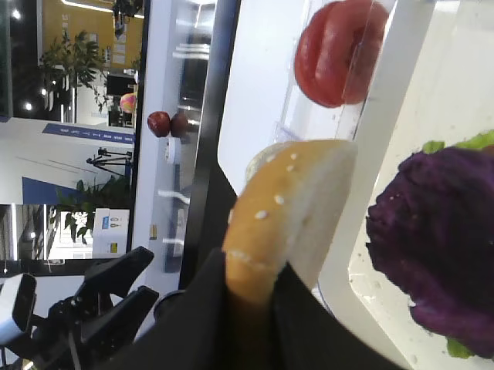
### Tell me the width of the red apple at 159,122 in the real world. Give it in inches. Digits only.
2.6

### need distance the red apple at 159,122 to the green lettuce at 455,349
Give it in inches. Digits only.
43.5

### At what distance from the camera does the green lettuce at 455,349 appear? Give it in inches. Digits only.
7.8

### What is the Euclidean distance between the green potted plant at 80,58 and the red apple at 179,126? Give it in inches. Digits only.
181.4

